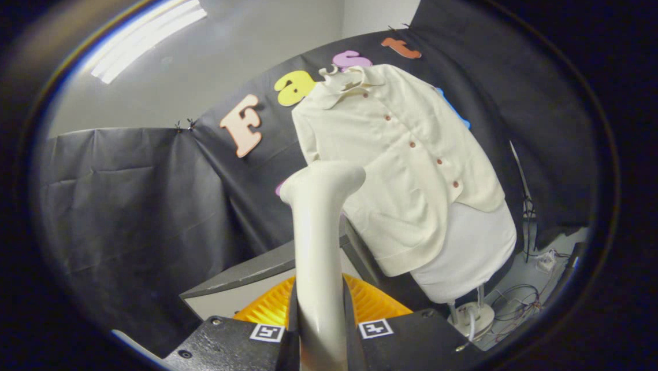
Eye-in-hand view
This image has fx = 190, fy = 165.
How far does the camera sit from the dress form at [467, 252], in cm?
34.0 cm

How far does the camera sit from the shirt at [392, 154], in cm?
42.8 cm

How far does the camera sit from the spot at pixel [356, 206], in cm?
41.6 cm

